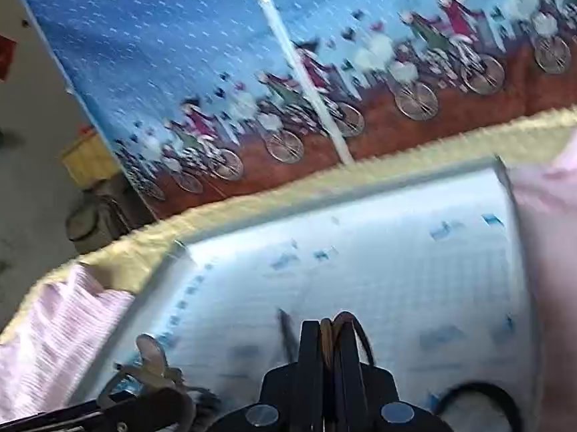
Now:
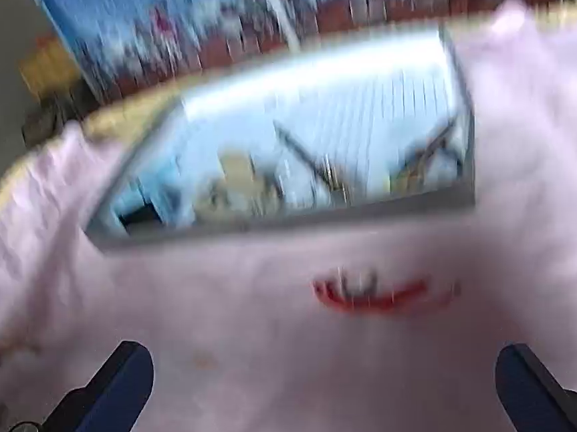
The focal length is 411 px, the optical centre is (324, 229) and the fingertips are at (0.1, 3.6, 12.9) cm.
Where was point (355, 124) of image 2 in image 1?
[388, 306]
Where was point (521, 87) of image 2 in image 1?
out of view
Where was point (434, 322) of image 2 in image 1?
out of view
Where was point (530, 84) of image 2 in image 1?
out of view
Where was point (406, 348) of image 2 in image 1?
out of view
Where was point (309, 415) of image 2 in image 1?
out of view
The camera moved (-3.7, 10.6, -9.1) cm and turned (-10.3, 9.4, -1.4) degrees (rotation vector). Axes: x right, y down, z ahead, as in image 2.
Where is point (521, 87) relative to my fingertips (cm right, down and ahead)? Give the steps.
In image 1: out of view, so can't triangulate
Depth ≈ 28.7 cm
Right of the camera ≈ 15.7 cm
Down from the camera ≈ -11.4 cm
From the fingertips = (right, down, depth) − fingertips = (15.7, -11.4, 28.7) − (0.1, 3.6, 12.9) = (15.6, -15.0, 15.8) cm
Between the fingers? no
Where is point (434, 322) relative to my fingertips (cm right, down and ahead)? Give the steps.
In image 1: out of view, so can't triangulate
Depth ≈ 19.5 cm
Right of the camera ≈ 5.5 cm
Down from the camera ≈ 4.6 cm
From the fingertips = (right, down, depth) − fingertips = (5.5, 4.6, 19.5) − (0.1, 3.6, 12.9) = (5.4, 1.0, 6.6) cm
Between the fingers? no
